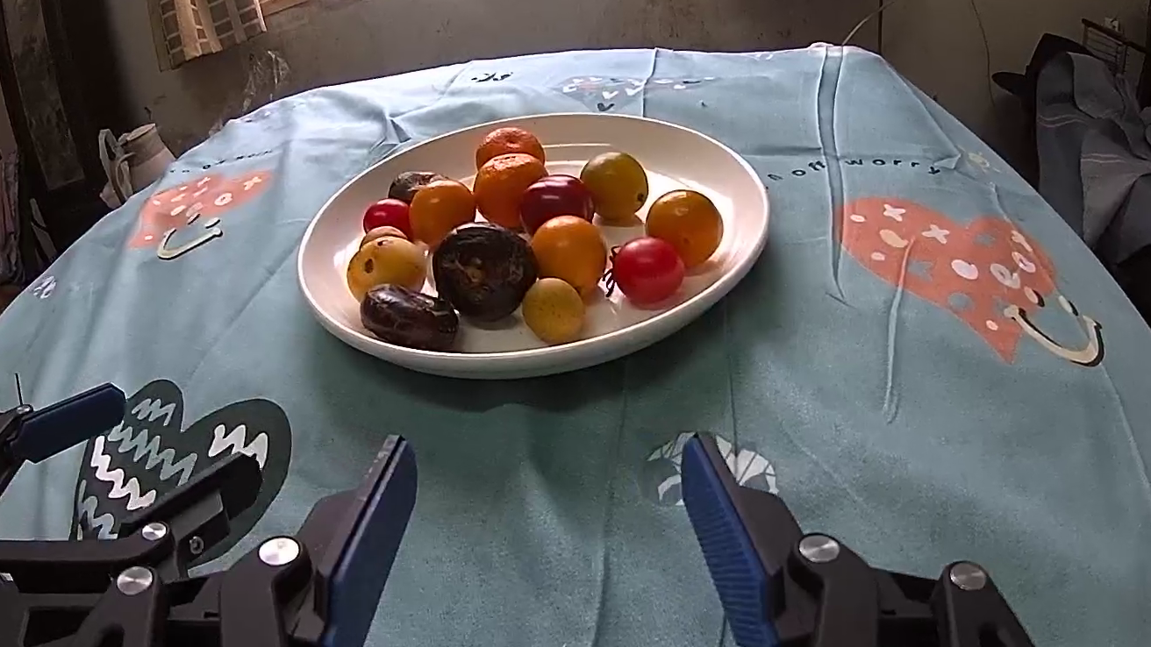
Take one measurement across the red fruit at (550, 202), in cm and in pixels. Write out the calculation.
True size ~ 3.6 cm
Endpoints: (520, 210), (589, 193)
Size in pixels = sqrt((589 - 520)**2 + (210 - 193)**2) = 71 px
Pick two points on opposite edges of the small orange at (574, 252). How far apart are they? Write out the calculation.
True size ~ 3.6 cm
Endpoints: (534, 235), (605, 266)
Size in pixels = sqrt((605 - 534)**2 + (266 - 235)**2) = 77 px
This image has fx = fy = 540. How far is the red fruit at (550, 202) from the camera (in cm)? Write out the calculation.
Depth = focal length * true size / size in pixels = 540 * 3.6 / 71 = 27.4 cm
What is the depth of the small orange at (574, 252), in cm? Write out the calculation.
Depth = focal length * true size / size in pixels = 540 * 3.6 / 77 = 25.2 cm
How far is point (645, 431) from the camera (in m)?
0.19
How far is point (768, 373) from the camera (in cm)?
20.0
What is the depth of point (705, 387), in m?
0.20
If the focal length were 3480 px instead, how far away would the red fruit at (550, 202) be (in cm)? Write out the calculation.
Depth = focal length * true size / size in pixels = 3480 * 3.6 / 71 = 176.5 cm
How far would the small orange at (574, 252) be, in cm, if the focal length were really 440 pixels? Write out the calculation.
Depth = focal length * true size / size in pixels = 440 * 3.6 / 77 = 20.6 cm
